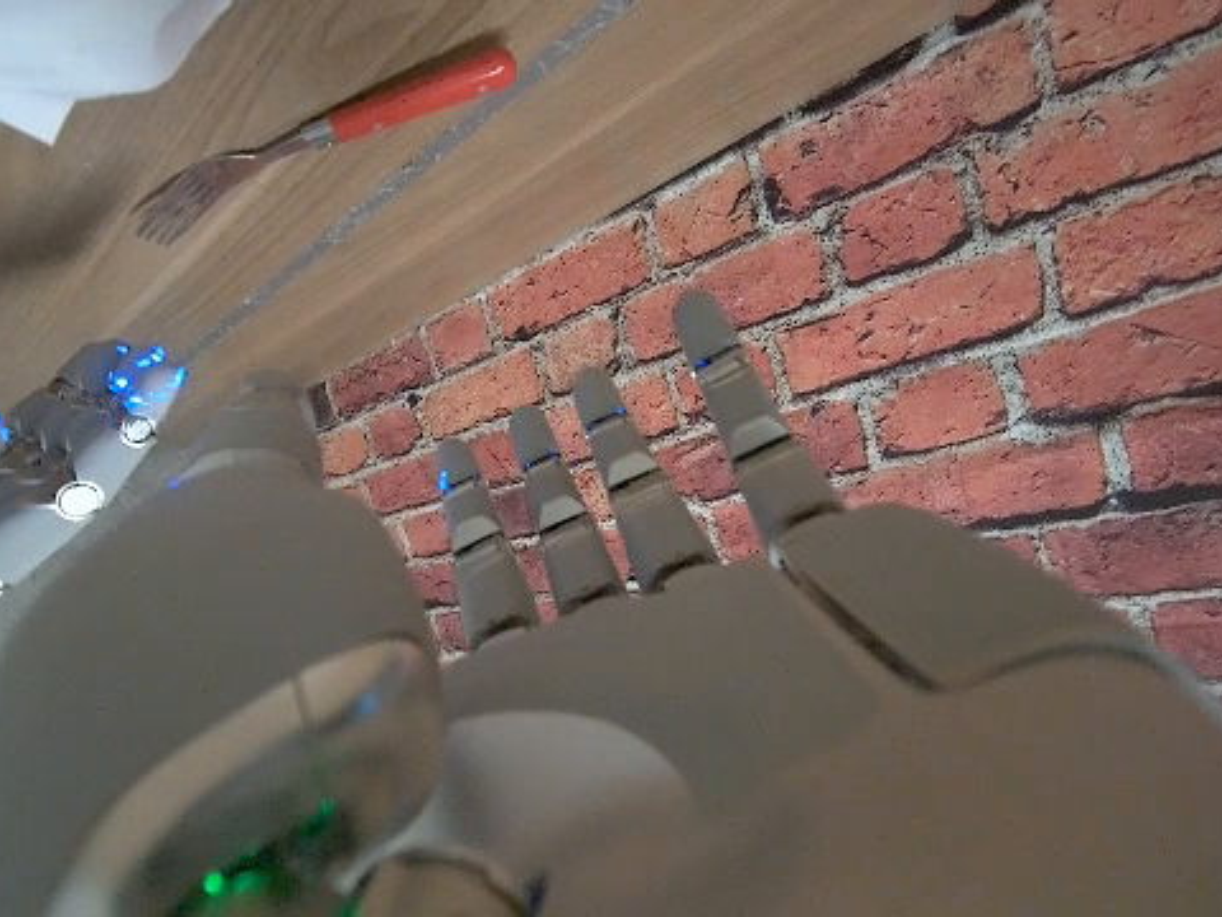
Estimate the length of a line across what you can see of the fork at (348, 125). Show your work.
Real size ~ 20.5 cm
Edges: (138, 223), (508, 51)
Size in the image = sqrt((508 - 138)**2 + (223 - 51)**2) = 408 px
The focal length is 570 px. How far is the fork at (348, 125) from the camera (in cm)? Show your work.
Distance from the camera = focal length * real size / size in the image = 570 * 20.5 / 408 = 28.6 cm
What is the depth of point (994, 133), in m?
0.41
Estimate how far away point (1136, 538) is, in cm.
42.2
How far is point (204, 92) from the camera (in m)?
0.23
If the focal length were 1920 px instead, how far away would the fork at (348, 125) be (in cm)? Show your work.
Distance from the camera = focal length * real size / size in the image = 1920 * 20.5 / 408 = 96.5 cm
